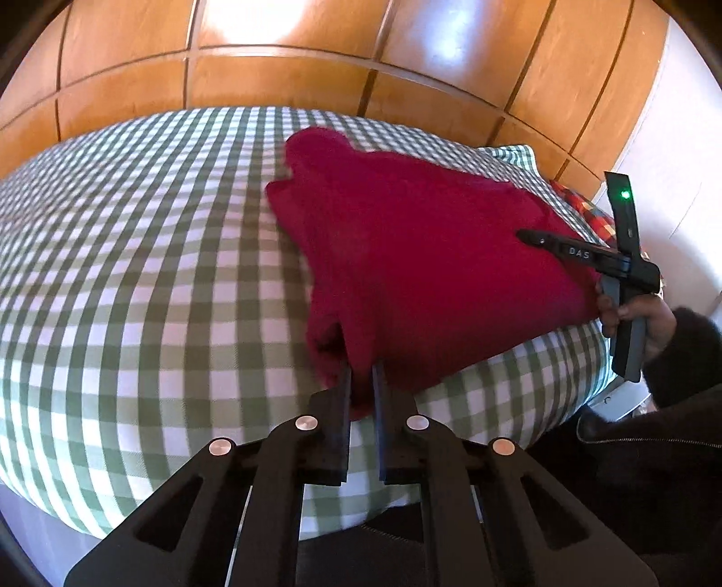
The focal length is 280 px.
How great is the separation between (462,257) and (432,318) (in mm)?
70

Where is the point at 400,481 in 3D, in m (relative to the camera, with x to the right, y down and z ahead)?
(0.011, 0.049, 0.065)

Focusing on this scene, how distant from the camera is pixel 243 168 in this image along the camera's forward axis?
260 mm

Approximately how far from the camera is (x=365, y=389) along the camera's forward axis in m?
0.119

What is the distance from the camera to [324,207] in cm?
18.5

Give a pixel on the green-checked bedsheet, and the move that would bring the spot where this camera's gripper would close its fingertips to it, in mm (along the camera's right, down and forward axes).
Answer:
(149, 280), offset (-139, -50, 14)

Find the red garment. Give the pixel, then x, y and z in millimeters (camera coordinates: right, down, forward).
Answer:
(420, 270), at (37, -20, 173)

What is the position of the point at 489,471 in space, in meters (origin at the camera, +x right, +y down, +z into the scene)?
(0.034, 0.045, 0.058)

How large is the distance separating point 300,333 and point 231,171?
215mm

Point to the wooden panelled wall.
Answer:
(280, 67)

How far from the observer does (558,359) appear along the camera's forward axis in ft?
0.684

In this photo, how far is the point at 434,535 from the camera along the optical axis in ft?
0.128

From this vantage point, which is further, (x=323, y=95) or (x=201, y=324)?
(x=323, y=95)

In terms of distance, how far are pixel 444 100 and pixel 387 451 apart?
74.5 cm

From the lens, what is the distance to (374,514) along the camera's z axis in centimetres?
13.0

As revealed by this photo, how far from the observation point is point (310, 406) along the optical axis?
0.087m

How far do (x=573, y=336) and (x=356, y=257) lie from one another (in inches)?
9.70

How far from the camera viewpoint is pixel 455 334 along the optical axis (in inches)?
6.15

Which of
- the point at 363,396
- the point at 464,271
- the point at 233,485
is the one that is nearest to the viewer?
the point at 233,485

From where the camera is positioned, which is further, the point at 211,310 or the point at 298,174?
the point at 298,174
